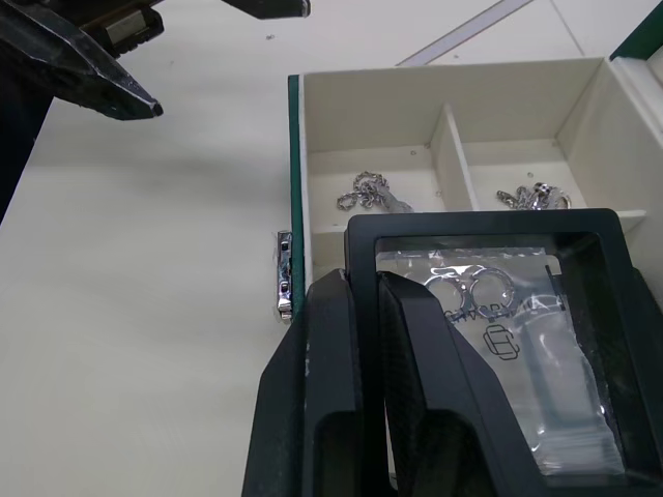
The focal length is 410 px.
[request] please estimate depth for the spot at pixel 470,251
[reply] 11.2 cm.
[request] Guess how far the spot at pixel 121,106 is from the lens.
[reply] 13.3 cm.
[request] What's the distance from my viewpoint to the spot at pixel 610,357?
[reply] 9.7 cm.
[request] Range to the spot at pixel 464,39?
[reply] 31.3 cm.
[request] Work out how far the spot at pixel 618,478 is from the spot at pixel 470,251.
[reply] 6.1 cm.
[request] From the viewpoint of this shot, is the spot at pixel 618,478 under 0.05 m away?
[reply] No.
